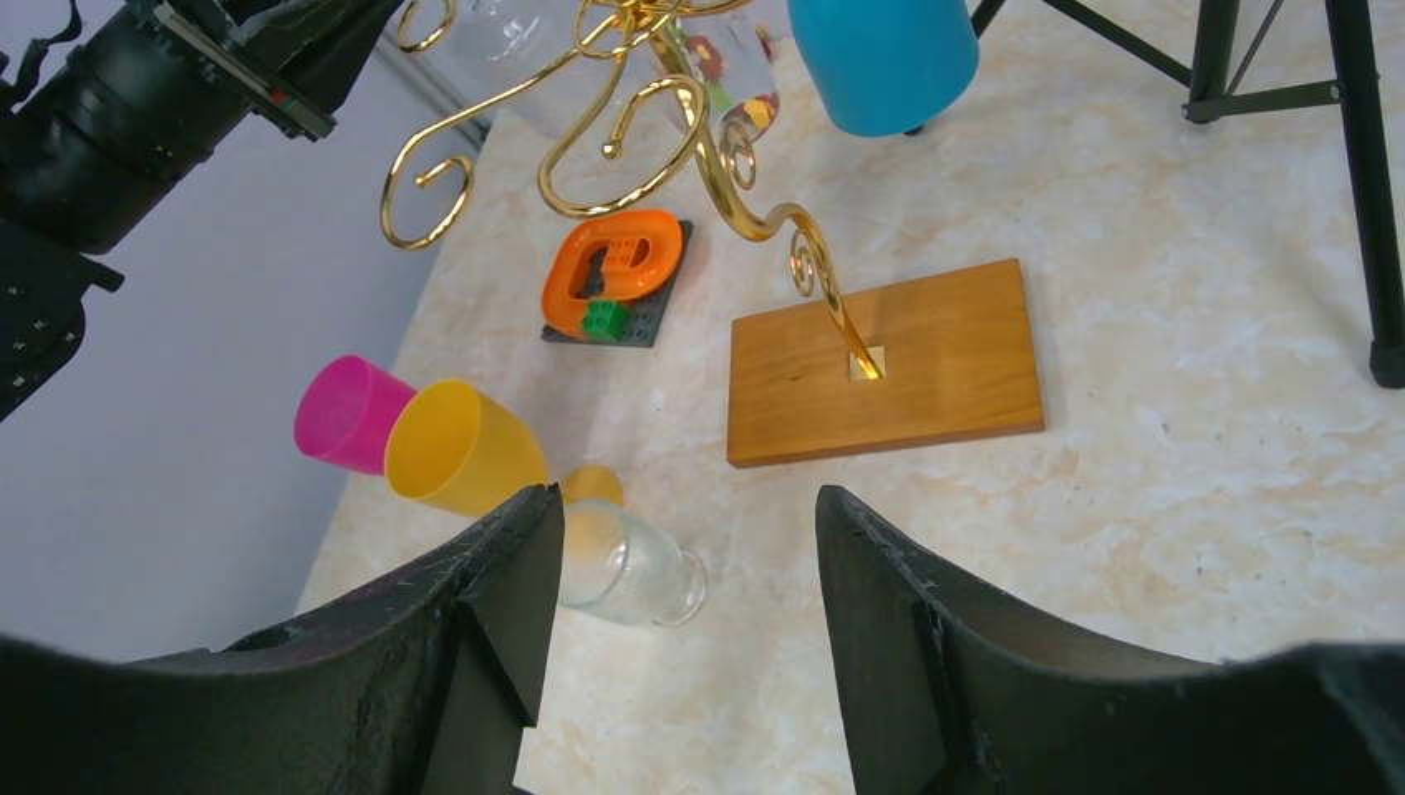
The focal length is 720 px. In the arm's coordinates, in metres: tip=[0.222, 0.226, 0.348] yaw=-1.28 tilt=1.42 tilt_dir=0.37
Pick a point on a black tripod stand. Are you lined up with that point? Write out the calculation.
Black tripod stand: at (1349, 91)
Going straight down, the gripper lands at: (972, 702)
Error right in the image ~ 0.223 m
Error up in the image ~ 0.212 m
Image right, in the arm's axes = (cos(yaw), sin(yaw)) = (cos(-1.28), sin(-1.28)) = (0.287, -0.958)
Image up, in the arm's axes = (-sin(yaw), cos(yaw)) = (0.958, 0.287)
Move = error right * image right + error up * image up = 0.223 * (0.287, -0.958) + 0.212 * (0.958, 0.287) = (0.267, -0.153) m
Target = tip + move = (0.222, 0.226) + (0.267, -0.153) = (0.489, 0.073) m
Distance to move = sqrt(0.267**2 + (-0.153)**2) = 0.308 m
Lined up (within 0.02 m)? 0.308 >= 0.02, so no
